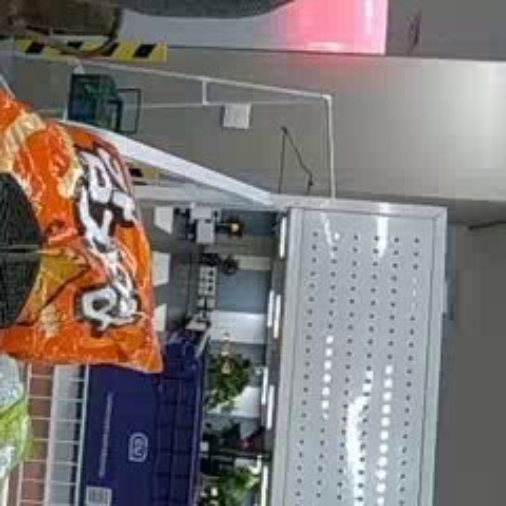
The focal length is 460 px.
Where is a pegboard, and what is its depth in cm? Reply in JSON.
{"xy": [363, 319], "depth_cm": 56.3}
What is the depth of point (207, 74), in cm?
229.8
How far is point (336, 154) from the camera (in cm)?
220.6
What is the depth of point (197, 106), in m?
2.257
